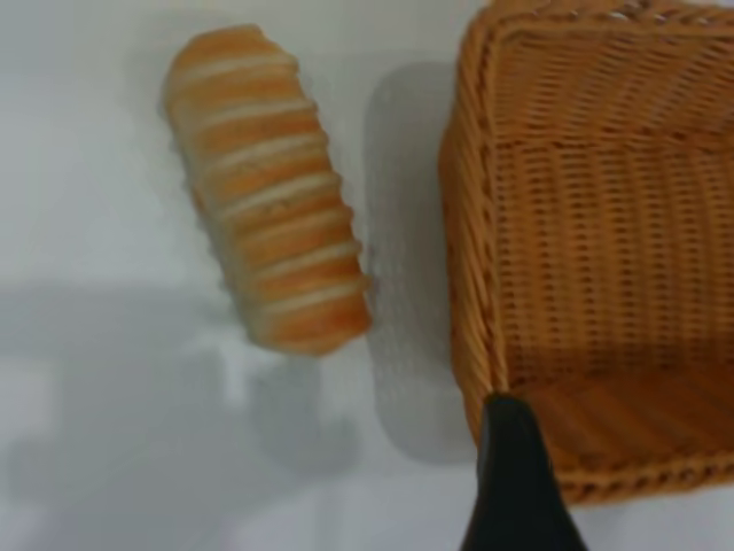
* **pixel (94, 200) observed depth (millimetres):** 274
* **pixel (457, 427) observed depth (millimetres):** 305
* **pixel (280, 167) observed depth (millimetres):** 238
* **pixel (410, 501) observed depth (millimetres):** 295
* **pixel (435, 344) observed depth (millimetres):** 307
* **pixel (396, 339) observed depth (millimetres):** 303
